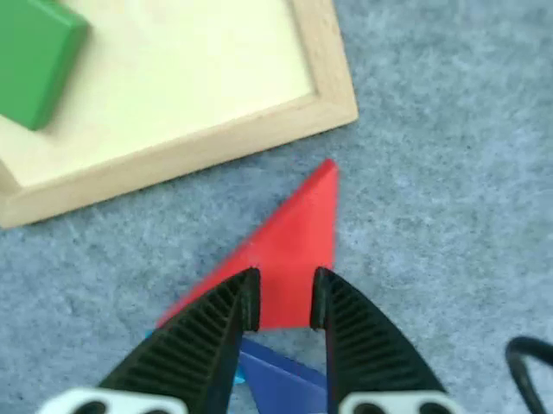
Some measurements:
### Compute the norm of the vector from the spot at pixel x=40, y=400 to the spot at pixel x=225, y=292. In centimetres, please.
The distance is about 14.7 centimetres.

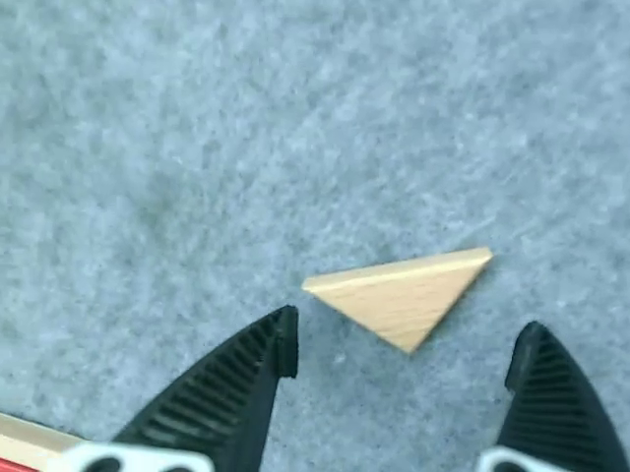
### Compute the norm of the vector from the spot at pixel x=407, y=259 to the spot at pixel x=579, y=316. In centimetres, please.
The distance is about 4.8 centimetres.

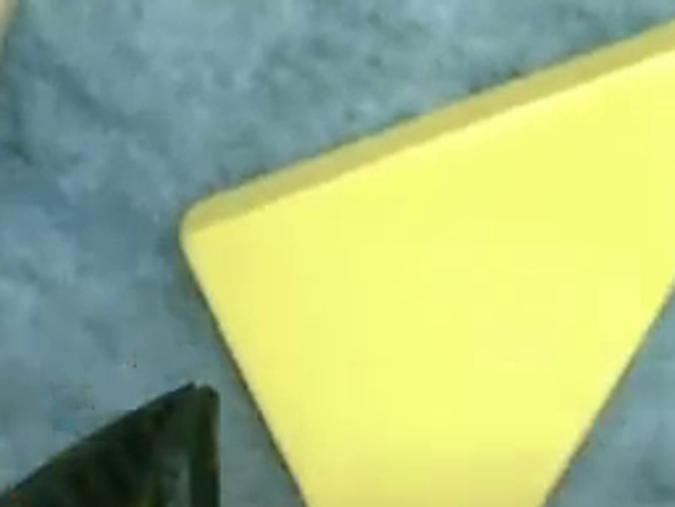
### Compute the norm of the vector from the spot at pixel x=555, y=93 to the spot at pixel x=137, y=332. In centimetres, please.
The distance is about 5.4 centimetres.

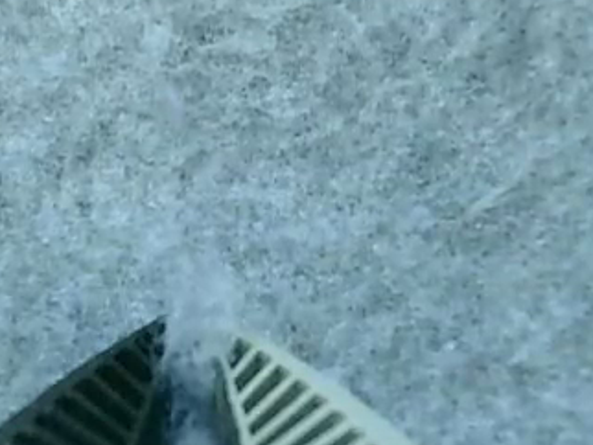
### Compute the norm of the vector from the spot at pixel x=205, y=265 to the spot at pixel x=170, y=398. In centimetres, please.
The distance is about 2.1 centimetres.

